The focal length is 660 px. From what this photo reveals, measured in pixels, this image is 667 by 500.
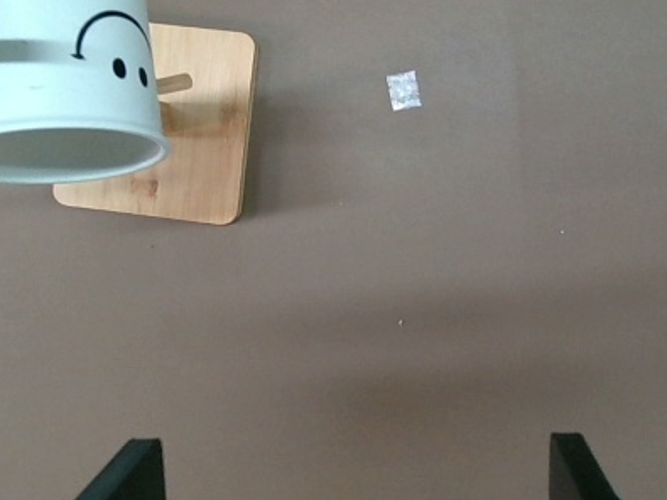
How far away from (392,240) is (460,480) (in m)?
0.212

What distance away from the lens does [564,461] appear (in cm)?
13.4

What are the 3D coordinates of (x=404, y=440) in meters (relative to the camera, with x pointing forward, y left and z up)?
(0.564, -0.061, -0.161)

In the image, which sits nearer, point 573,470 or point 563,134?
point 573,470

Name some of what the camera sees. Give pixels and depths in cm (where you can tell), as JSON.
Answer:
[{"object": "cup", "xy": [48, 61], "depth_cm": 27.2}, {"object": "rack", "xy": [169, 129]}]

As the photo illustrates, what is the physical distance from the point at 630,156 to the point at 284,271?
0.303 m

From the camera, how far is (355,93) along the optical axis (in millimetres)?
539

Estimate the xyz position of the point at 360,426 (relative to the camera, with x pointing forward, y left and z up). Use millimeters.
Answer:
(569, -24, -149)

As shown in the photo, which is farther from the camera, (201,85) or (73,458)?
(73,458)

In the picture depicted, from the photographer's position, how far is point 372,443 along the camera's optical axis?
569 millimetres

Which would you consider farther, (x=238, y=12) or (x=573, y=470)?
(x=238, y=12)

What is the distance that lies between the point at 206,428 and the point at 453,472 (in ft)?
0.707

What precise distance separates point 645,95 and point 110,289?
1.579ft

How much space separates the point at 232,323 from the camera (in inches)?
22.76

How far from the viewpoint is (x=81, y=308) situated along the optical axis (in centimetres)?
59.9

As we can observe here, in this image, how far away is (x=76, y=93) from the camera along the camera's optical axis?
0.275m

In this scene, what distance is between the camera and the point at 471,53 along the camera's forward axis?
0.519 m

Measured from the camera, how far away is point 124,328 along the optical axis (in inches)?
23.42
